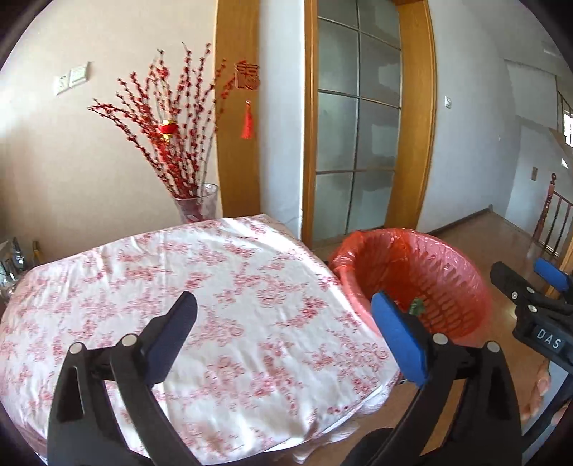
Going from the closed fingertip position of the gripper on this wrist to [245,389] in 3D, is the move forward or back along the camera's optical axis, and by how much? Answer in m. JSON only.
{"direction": "forward", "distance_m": 0.042}

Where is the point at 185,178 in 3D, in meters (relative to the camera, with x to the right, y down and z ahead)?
(-0.255, -0.144, 0.514)

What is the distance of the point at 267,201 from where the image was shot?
95.8 cm

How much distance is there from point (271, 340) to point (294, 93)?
882 mm

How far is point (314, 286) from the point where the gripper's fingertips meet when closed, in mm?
188

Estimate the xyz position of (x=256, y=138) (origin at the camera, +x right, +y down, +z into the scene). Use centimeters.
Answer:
(-10.9, -36.8, 78.8)

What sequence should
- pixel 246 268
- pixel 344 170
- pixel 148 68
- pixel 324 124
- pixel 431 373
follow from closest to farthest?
pixel 431 373
pixel 246 268
pixel 148 68
pixel 324 124
pixel 344 170

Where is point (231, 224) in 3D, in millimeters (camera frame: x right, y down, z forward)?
(-109, -20, 439)

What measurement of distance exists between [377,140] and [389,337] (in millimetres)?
1610

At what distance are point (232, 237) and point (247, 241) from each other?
0.031 m

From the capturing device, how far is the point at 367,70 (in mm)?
1091

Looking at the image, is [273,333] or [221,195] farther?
[221,195]

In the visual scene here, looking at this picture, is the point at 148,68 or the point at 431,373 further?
the point at 148,68

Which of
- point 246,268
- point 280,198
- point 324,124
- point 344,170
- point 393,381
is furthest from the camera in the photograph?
point 344,170

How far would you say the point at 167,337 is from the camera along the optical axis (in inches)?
2.91

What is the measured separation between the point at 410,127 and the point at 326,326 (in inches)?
64.49

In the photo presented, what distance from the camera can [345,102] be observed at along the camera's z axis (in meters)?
1.171

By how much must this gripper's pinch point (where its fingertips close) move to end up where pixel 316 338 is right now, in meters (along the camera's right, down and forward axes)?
(0.037, 0.085, 0.101)

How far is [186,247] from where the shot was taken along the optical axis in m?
0.381

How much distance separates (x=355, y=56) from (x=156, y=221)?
1.486 meters

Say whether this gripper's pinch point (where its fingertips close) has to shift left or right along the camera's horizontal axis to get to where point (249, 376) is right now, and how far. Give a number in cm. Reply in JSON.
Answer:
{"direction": "left", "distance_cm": 3.5}

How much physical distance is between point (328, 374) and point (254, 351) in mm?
83

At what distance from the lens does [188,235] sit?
40.3 centimetres

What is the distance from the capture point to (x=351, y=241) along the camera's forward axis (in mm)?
373

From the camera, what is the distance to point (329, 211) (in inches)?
60.02

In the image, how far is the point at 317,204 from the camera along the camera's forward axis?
4.786 ft

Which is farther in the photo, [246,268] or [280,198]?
[280,198]
